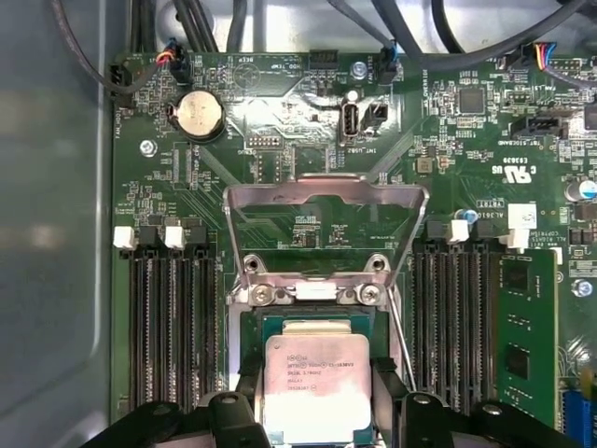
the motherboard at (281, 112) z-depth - 16.7 centimetres.
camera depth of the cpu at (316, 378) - 15.1 centimetres.
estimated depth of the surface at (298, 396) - 15.0 centimetres.
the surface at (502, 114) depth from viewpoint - 16.8 centimetres.
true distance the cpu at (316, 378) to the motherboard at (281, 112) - 11.6 centimetres.
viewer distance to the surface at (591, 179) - 16.8 centimetres.
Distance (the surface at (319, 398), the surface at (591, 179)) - 15.7 centimetres.
